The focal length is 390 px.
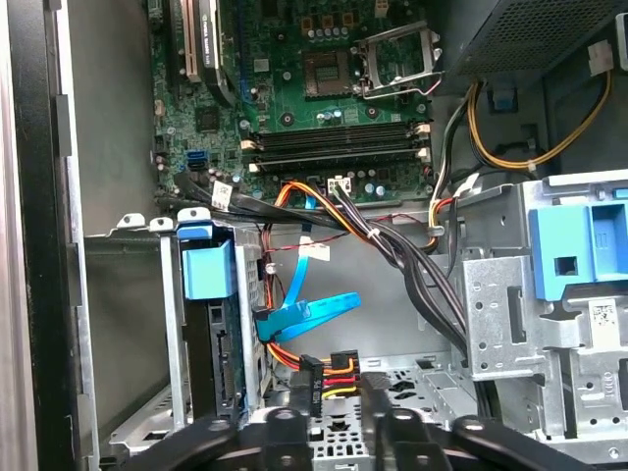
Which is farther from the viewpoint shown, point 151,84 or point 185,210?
point 151,84

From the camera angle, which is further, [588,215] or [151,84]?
[151,84]

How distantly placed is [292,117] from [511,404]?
27.4 cm

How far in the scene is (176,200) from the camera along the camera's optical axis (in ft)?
0.979

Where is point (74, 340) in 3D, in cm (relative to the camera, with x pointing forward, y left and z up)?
(19.5, 12.0, -5.1)

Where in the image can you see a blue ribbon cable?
(309, 314)

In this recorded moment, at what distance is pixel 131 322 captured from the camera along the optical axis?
0.289 m

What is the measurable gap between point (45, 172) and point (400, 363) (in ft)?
1.001

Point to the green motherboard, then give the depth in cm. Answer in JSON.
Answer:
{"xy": [324, 88], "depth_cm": 34.6}

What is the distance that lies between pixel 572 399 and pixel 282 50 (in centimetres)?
33.6

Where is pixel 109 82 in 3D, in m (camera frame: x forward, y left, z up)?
(0.284, 0.149, 0.116)

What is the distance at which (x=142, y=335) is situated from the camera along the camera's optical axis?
303mm

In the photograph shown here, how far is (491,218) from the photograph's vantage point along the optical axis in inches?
9.29

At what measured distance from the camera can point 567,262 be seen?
0.187 meters

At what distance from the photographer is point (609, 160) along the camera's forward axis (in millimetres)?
262

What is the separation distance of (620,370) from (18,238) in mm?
477

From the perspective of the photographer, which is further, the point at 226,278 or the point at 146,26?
the point at 146,26

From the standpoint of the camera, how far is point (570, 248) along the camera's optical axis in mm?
185

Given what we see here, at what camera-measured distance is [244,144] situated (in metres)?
0.331
